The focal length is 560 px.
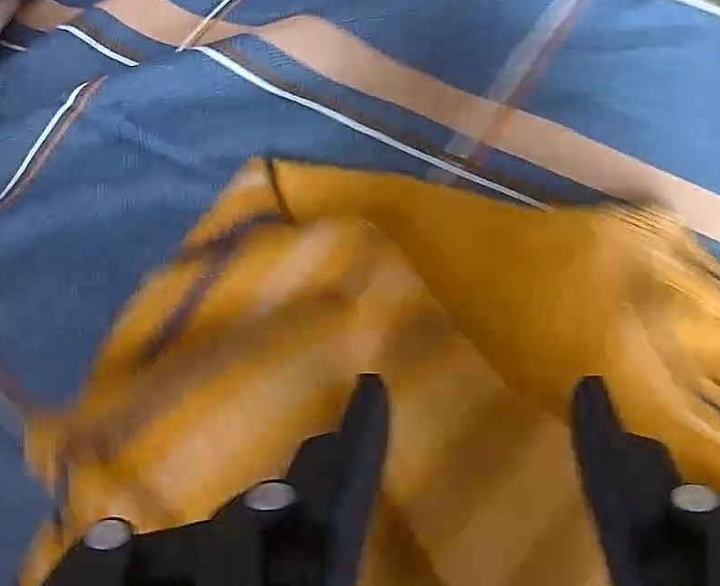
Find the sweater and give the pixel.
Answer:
(450, 437)

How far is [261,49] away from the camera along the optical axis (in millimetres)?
278

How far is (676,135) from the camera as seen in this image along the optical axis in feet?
0.823

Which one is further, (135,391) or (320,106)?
(320,106)

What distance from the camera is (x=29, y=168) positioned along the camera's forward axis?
25.3cm

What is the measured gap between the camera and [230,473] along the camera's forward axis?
17.3 centimetres

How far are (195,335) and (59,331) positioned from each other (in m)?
0.073

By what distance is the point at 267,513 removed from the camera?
0.084 m

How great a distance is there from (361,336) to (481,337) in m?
0.045

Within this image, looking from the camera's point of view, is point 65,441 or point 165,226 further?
point 165,226

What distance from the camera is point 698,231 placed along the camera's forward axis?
0.740 ft

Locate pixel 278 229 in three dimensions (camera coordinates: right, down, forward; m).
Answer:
(-0.033, -0.025, 0.222)

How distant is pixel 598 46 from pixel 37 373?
336 millimetres

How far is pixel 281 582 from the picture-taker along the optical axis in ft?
0.246

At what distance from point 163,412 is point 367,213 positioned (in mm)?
111

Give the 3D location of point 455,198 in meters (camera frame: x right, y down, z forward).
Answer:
(0.038, -0.038, 0.223)

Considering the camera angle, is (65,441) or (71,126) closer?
(65,441)

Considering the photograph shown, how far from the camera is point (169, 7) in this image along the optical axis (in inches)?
11.61
